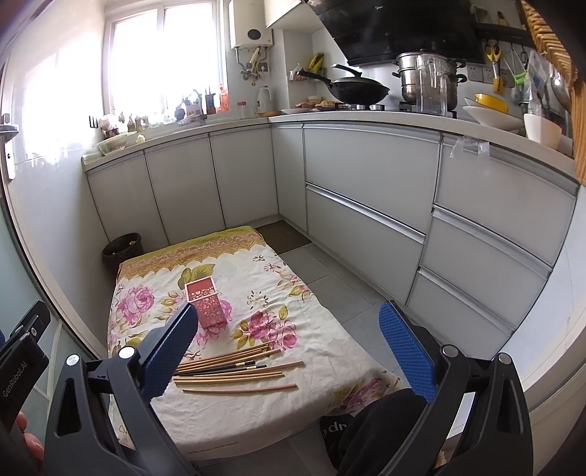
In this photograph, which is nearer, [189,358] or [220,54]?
[189,358]

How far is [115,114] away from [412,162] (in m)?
1.983

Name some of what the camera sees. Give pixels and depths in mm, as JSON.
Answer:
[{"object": "holder", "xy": [205, 306], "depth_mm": 490}, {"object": "chopsticks", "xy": [234, 370], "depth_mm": 410}, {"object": "wok", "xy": [352, 92], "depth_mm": 877}]

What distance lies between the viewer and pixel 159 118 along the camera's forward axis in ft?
4.640

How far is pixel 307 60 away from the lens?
1385 millimetres

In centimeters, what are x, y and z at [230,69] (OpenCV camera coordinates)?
(-48.8, -144.3, 143.8)

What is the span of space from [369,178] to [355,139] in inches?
6.21

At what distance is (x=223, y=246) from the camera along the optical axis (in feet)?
2.791

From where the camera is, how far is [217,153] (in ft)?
4.094

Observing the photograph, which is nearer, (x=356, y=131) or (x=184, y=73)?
(x=356, y=131)

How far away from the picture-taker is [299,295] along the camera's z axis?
60.1 cm

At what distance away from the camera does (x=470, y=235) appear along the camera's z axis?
1.559 ft

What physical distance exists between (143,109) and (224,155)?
972mm

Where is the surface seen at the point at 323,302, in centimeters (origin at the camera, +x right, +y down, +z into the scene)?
(15.5, 27.3, 99.0)

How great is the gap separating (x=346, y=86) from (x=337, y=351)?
1080 millimetres

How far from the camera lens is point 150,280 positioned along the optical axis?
26.61 inches

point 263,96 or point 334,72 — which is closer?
point 334,72

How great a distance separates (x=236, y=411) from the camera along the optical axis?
328mm
